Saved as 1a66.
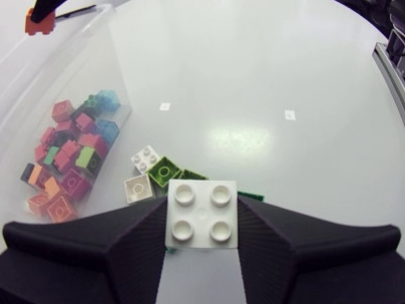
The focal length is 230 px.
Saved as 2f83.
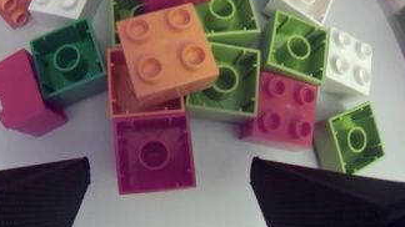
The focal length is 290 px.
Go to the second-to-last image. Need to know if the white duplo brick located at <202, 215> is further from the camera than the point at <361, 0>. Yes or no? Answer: no
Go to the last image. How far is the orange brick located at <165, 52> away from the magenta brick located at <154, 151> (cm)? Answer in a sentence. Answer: The 3D distance between the orange brick located at <165, 52> and the magenta brick located at <154, 151> comes to 4.2 centimeters.
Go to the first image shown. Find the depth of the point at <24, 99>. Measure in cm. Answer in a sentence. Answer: The point at <24, 99> sits 14.5 centimeters from the camera.
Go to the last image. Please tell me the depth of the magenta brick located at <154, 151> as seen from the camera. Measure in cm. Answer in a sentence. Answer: Along the camera's viewing axis, the magenta brick located at <154, 151> is 11.8 centimeters out.
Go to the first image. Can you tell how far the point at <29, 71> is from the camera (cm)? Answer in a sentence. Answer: The point at <29, 71> sits 27.6 centimeters from the camera.
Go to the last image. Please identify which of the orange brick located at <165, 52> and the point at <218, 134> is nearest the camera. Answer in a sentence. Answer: In the depth comparison of the orange brick located at <165, 52> and the point at <218, 134>, the closer one is the orange brick located at <165, 52>.
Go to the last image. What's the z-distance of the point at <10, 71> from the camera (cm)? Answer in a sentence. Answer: The distance from the camera to the point at <10, 71> is 10.2 centimeters.
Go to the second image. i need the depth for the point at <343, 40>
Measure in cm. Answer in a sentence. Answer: The distance from the camera to the point at <343, 40> is 14.1 centimeters.
